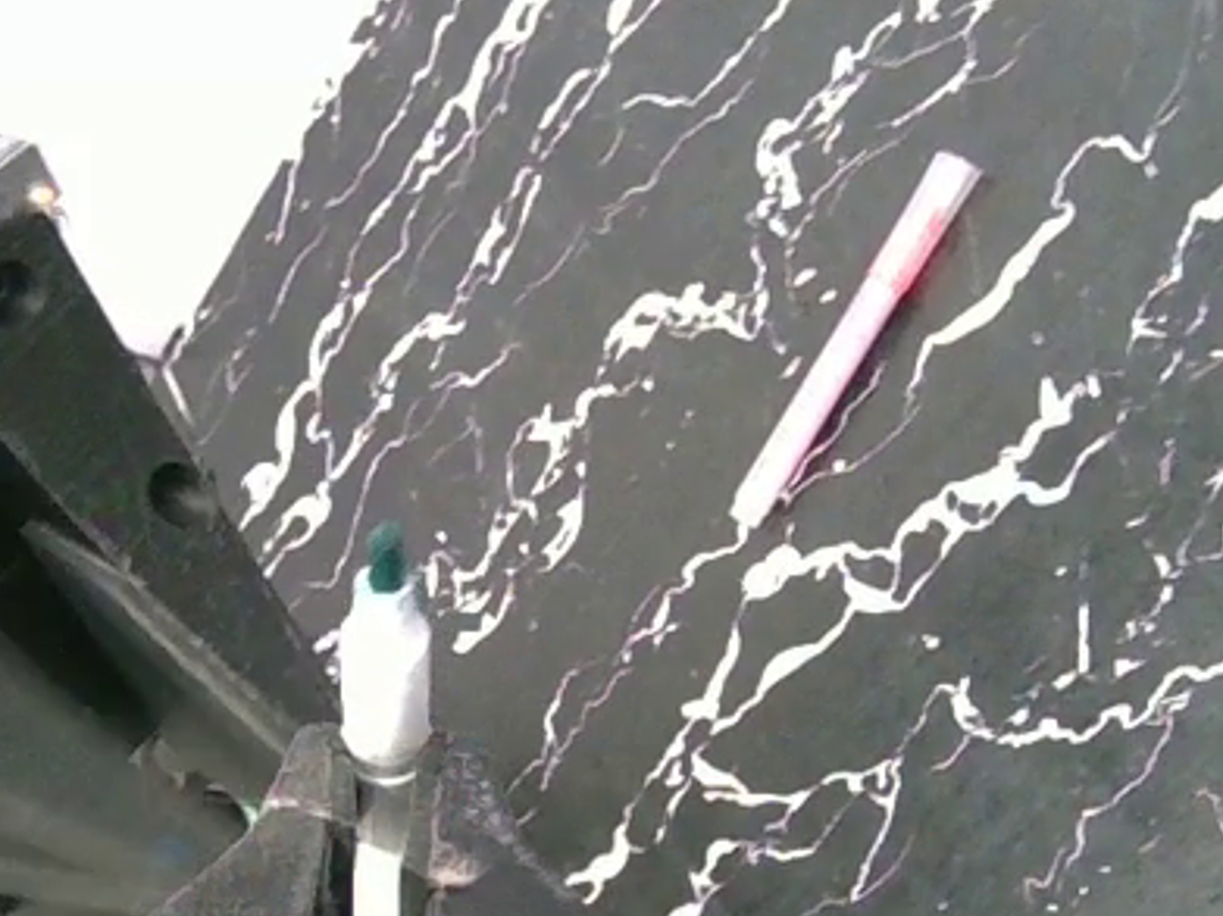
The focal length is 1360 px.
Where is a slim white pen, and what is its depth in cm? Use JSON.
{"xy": [949, 182], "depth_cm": 37.7}
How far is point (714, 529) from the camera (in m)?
0.43
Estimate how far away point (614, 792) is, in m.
0.45
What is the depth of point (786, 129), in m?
0.43
